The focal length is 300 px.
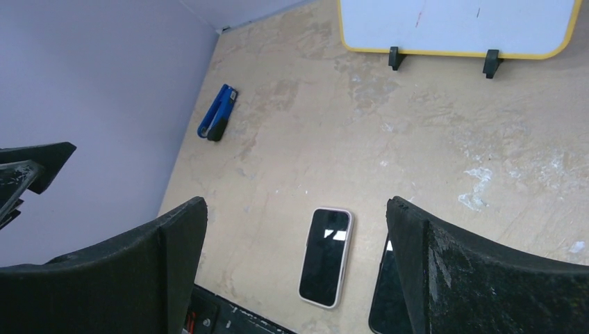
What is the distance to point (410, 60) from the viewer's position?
1.692ft

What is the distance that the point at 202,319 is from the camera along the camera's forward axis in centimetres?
59.8

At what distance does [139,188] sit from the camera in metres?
0.816

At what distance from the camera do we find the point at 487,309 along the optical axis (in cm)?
7.0

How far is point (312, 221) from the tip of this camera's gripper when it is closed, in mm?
372

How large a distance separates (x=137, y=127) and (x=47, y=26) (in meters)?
0.276

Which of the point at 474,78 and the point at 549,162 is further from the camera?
the point at 474,78

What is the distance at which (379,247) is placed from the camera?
44.8cm

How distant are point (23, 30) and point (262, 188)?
595mm

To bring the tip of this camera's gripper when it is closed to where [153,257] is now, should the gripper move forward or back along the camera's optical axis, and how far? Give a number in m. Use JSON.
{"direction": "back", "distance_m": 0.056}

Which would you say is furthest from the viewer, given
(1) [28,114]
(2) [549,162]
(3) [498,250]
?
(1) [28,114]

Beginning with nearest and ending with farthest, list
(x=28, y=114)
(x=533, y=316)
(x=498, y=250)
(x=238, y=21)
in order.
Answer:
1. (x=533, y=316)
2. (x=498, y=250)
3. (x=28, y=114)
4. (x=238, y=21)

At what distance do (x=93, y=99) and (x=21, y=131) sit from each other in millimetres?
156

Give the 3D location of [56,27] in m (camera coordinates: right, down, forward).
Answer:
(-0.542, -0.321, 0.664)

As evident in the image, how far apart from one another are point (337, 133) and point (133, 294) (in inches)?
19.72

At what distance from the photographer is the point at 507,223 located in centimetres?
36.6

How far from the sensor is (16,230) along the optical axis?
0.626 m

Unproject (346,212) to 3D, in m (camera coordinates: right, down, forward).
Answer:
(0.074, 0.065, 0.483)

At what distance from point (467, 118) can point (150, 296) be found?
0.460 m

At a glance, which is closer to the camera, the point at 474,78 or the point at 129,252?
the point at 129,252

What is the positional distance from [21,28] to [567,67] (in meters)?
0.965

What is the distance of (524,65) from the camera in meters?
0.410

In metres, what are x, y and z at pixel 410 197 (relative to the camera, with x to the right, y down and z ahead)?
(0.162, 0.038, 0.445)

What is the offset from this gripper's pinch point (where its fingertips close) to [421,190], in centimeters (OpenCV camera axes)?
(17.8, 1.1, 29.0)

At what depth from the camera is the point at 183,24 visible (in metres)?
0.891

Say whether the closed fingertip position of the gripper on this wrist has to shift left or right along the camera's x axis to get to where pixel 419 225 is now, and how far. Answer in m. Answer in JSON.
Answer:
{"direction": "right", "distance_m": 0.045}

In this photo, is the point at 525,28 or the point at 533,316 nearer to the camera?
the point at 533,316
